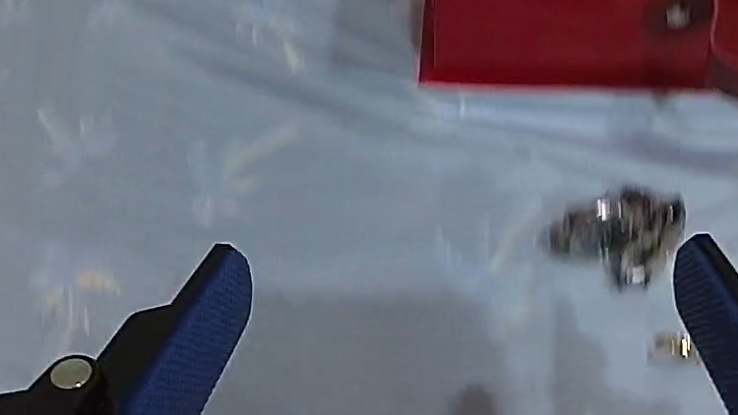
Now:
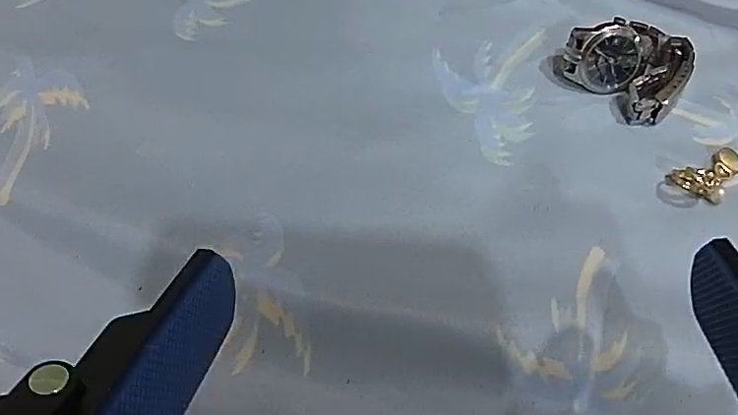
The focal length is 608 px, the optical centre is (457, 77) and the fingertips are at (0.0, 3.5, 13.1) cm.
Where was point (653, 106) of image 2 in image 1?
[645, 270]
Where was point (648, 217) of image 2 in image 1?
[639, 381]
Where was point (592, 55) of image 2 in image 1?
[586, 228]
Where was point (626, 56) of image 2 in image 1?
[618, 226]
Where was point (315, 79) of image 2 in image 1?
[327, 266]
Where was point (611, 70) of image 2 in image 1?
[604, 239]
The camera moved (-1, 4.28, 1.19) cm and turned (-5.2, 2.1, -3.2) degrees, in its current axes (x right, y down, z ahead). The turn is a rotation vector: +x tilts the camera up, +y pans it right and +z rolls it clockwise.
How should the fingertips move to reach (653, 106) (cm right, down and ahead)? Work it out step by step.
In image 1: (645, 270)
Lens distortion: too large to triangulate
Depth by eye: about 18.6 cm
Right of the camera: about 6.2 cm
Down from the camera: about 0.9 cm
Offset = (right, down, depth) - fingertips = (6.2, 0.9, 18.6) - (0.0, 3.5, 13.1) = (6.2, -2.6, 5.5) cm
Between the fingers? no
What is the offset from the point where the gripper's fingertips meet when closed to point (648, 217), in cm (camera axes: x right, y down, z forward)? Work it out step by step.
In image 1: (639, 381)
Lens distortion: too large to triangulate
Depth by eye: about 16.7 cm
Right of the camera: about 5.6 cm
Down from the camera: about 4.1 cm
Offset = (right, down, depth) - fingertips = (5.6, 4.1, 16.7) - (0.0, 3.5, 13.1) = (5.6, 0.6, 3.6) cm
Between the fingers? no
